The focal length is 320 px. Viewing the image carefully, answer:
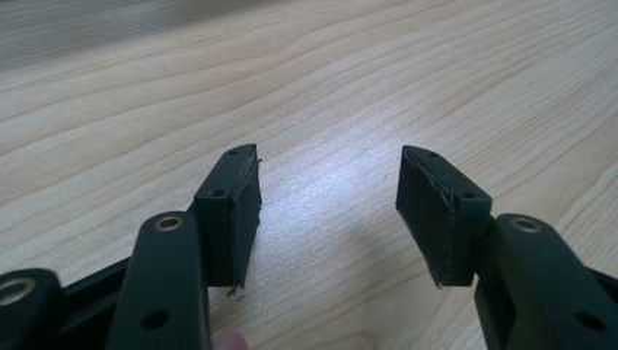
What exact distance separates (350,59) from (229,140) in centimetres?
7.8

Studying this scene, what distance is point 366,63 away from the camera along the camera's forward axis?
16.2 centimetres

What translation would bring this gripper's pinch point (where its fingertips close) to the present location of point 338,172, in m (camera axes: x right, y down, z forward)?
(0.007, 0.004, 0.021)

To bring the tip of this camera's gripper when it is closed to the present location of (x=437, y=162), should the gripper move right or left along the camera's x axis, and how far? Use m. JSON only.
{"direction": "right", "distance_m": 0.031}

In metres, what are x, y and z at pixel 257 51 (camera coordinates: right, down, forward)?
(-0.025, -0.059, 0.152)

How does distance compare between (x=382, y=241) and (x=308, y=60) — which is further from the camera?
(x=308, y=60)

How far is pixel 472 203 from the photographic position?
7.1cm

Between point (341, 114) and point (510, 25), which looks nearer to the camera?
point (341, 114)

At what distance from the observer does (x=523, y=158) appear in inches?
5.95

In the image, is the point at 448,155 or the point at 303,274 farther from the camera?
the point at 448,155

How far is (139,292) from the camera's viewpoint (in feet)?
0.175

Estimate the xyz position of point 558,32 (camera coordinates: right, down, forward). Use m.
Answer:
(0.168, -0.096, 0.211)

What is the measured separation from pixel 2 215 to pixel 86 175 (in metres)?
0.025

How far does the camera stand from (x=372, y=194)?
0.416ft

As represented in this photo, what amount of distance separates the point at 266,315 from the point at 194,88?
0.096 m

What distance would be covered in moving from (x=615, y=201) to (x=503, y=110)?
6.5cm

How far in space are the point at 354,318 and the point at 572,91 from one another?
7.34 inches

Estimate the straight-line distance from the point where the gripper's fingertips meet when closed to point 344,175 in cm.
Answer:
2.3

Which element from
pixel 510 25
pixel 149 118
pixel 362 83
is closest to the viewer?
pixel 149 118

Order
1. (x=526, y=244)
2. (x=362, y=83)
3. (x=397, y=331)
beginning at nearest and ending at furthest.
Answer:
(x=526, y=244) → (x=397, y=331) → (x=362, y=83)

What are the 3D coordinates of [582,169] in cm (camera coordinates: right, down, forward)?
(13.4, -0.3, 15.4)

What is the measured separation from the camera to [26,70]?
0.124 m

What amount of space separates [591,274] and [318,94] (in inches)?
4.56

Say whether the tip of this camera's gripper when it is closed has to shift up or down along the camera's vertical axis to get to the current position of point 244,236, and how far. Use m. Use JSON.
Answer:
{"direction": "down", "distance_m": 0.021}

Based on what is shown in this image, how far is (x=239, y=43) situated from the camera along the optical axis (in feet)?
0.499

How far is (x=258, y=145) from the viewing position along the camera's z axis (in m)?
0.128

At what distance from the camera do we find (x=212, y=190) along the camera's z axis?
0.076 m
